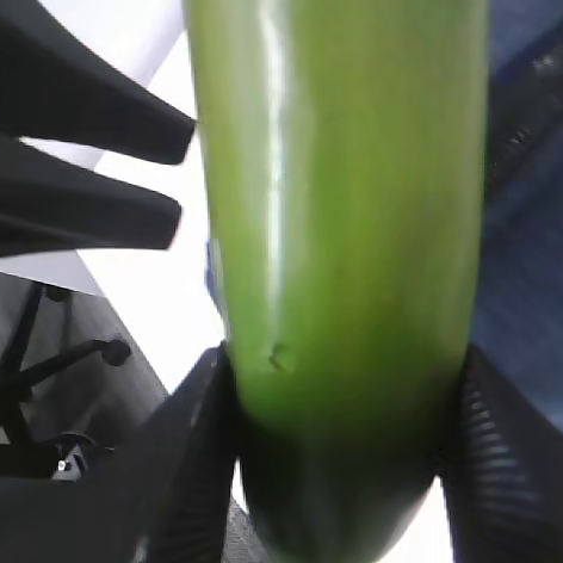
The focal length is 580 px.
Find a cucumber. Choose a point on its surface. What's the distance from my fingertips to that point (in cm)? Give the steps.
Where the fingertips would meet: at (340, 377), depth ≈ 12.1 cm
Cucumber: at (341, 98), depth ≈ 7.3 cm
Ahead = object depth − fingertip depth = 7.3 − 12.1 = -4.8 cm
Right of the fingertips ≈ 0.1 cm
Down from the fingertips ≈ -4.5 cm
Total distance = √(ahead² + right² + down²) = √((-4.8)² + 0.1² + (-4.5)²) = 6.6 cm
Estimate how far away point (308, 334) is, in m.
0.085
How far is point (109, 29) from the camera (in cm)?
59.8
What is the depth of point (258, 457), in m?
0.100
